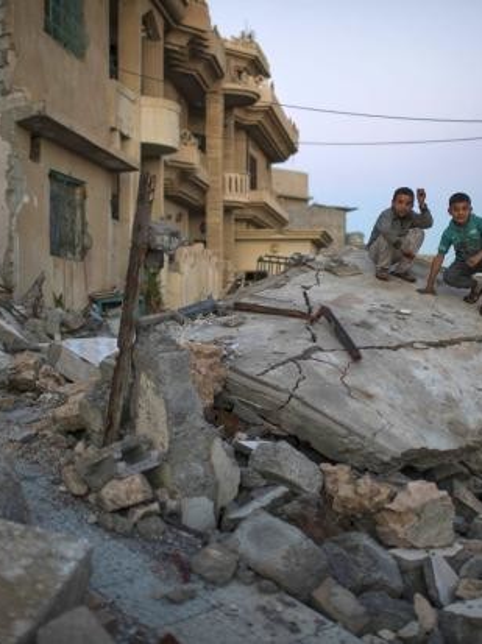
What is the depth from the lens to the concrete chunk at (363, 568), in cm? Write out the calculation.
Opposite edges: (328, 539), (400, 595)
Actual size across the line of sight ≈ 39.5 cm
Size in the image = √((400 - 328)² + (595 - 539)²) = 91 px
Focal length ≈ 630 px
Depth = focal length × actual size / size in the image = 630 × 39.5 / 91 = 273.5 cm
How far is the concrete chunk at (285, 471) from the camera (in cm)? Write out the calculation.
Opposite edges: (250, 453), (322, 481)
Actual size across the line of sight ≈ 38.7 cm
Size in the image = √((322 - 250)² + (481 - 453)²) = 77 px
Depth = focal length × actual size / size in the image = 630 × 38.7 / 77 = 316.6 cm
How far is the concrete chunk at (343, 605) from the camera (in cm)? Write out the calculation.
Opposite edges: (316, 587), (367, 625)
Actual size across the line of sight ≈ 24.6 cm
Size in the image = √((367 - 316)² + (625 - 587)²) = 64 px
Depth = focal length × actual size / size in the image = 630 × 24.6 / 64 = 242.2 cm
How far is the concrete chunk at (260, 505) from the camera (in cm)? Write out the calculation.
Opposite edges: (223, 526), (288, 488)
Actual size across the line of sight ≈ 34.7 cm
Size in the image = √((288 - 223)² + (526 - 488)²) = 75 px
Depth = focal length × actual size / size in the image = 630 × 34.7 / 75 = 291.5 cm
